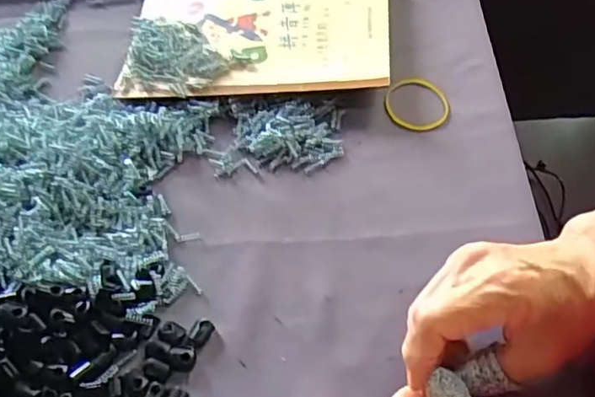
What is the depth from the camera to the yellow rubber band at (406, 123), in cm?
42.5
